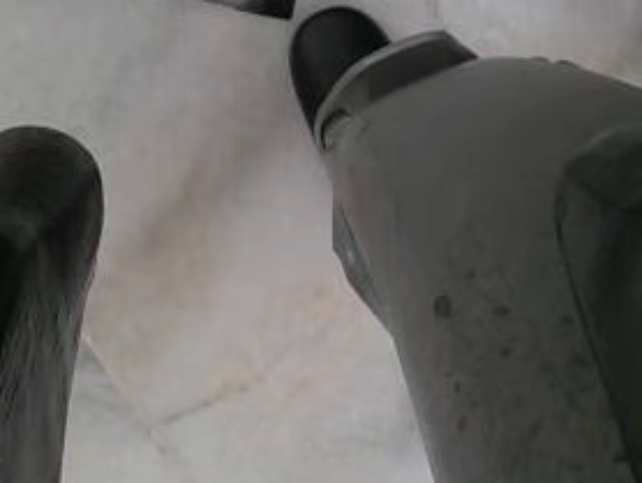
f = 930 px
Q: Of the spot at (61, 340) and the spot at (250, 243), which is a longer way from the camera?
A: the spot at (250, 243)
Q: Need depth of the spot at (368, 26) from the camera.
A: 57.4 cm
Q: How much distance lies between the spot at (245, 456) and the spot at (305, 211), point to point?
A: 17.9 cm
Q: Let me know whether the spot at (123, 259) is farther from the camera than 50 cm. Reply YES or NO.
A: YES
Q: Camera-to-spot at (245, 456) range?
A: 65.9 cm
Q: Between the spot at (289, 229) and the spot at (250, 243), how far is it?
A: 2.8 cm
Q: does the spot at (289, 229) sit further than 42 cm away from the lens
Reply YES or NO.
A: YES
